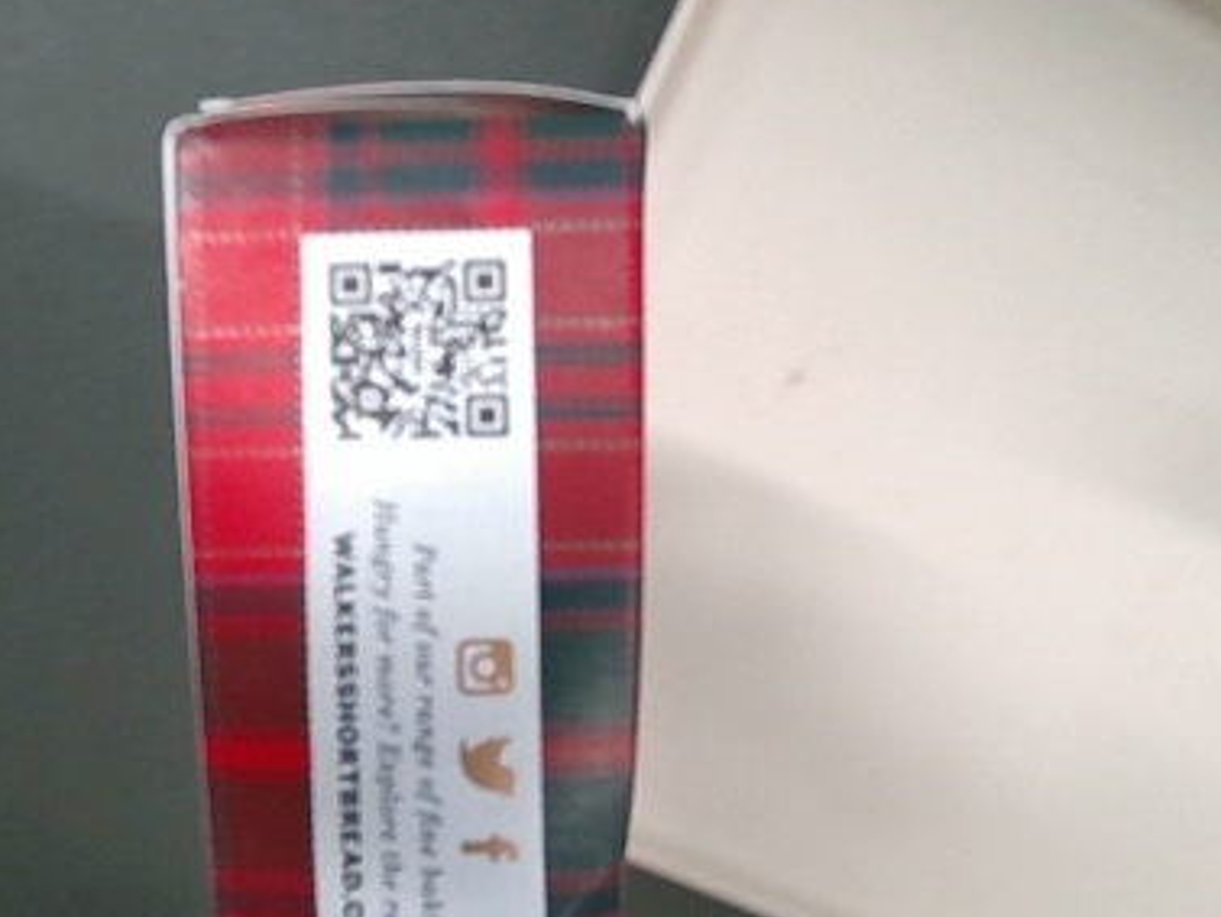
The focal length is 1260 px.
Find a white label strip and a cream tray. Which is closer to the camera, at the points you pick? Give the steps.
White label strip: pixel (416, 691), depth ≈ 9.5 cm
Cream tray: pixel (1086, 562), depth ≈ 34.1 cm
Compare the depths: 9.5 < 34.1
Closer to the camera: white label strip
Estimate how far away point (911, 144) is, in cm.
31.7
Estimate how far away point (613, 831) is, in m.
0.097
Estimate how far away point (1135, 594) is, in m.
0.343
